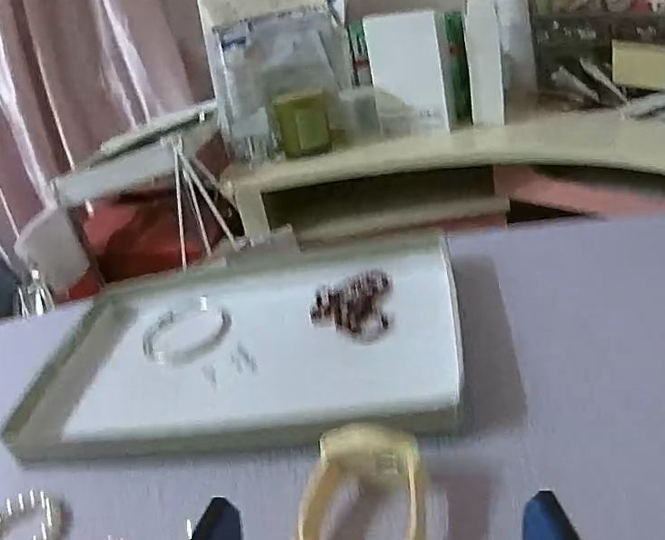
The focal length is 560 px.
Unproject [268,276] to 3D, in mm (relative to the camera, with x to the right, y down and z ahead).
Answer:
(-51, 4, 444)

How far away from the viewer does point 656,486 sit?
0.676ft

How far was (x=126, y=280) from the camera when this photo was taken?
82.9 centimetres

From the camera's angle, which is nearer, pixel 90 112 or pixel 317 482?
pixel 317 482

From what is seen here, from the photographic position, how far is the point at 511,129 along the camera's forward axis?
2.549ft

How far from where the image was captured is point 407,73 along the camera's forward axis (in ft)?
2.57

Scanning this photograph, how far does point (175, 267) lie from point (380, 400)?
1.872 ft

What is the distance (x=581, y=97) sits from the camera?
32.44 inches

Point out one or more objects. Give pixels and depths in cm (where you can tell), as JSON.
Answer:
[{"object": "cluttered curved desk", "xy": [567, 146], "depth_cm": 67.7}, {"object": "dark red bead bracelet", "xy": [353, 309]}, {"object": "cream watch", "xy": [367, 527], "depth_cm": 22.8}, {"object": "grey-rimmed white tray", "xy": [240, 435], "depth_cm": 27.3}, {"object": "silver bangle", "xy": [190, 332]}]

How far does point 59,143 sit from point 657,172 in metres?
1.10

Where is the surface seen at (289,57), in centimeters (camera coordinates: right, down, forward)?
(-6.8, -31.7, 79.1)

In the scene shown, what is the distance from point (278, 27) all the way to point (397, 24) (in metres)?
0.17

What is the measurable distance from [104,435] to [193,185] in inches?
20.42

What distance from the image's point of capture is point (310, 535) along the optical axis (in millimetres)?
215

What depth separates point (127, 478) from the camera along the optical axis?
291 mm

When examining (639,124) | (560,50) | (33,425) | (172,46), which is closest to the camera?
(33,425)

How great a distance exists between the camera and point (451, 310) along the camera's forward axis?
35.8 cm

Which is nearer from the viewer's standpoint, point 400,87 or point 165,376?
point 165,376
